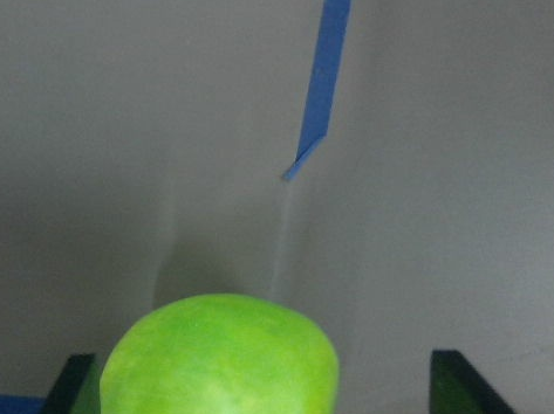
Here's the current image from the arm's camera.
Is the green apple at (217, 371) inside 3 cm of the manipulator's finger tips? True or false?
True
